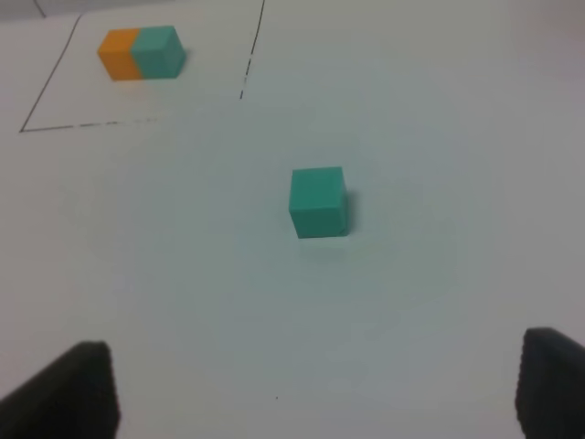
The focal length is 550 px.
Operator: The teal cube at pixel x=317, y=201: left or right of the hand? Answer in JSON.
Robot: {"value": "right"}
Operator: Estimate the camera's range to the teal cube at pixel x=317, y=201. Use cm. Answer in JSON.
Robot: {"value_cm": 40.7}
